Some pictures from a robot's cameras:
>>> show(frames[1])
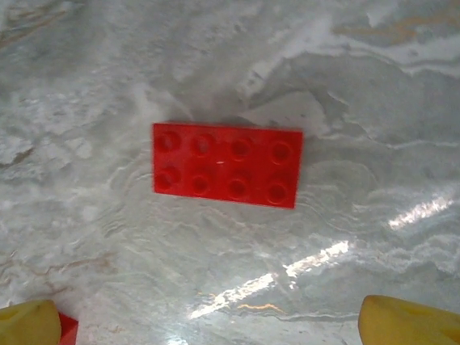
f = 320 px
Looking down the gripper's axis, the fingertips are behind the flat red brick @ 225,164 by 6 centimeters.
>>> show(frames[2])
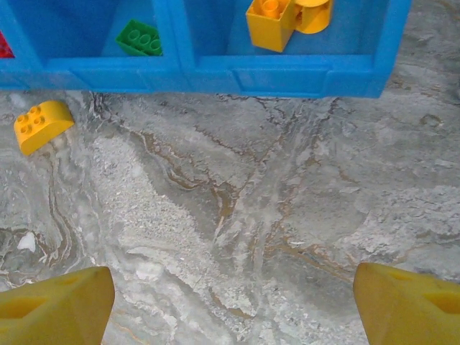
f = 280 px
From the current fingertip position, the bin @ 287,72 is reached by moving 4 centimeters to the right, 5 centimeters up and 15 centimeters forward.
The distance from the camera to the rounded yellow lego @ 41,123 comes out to 29 centimeters.
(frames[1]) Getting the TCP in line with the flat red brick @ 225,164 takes 1 centimeter to the right and 3 centimeters up.
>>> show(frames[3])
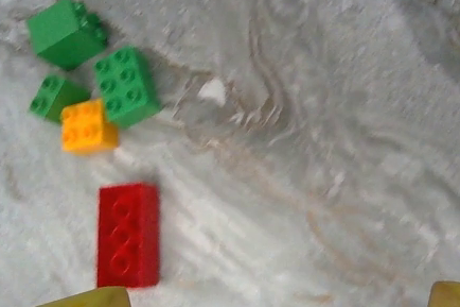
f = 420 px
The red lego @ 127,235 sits 19 centimeters from the gripper's fingertips.
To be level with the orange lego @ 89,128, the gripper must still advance 19 centimeters.
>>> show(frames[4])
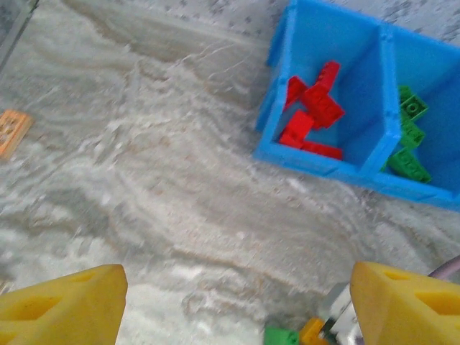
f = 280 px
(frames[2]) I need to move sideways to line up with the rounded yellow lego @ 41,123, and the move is 19 centimeters to the left.
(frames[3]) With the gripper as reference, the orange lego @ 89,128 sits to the left.
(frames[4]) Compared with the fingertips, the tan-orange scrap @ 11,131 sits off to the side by 28 centimeters to the left.
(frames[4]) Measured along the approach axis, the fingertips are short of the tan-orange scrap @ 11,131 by 26 centimeters.
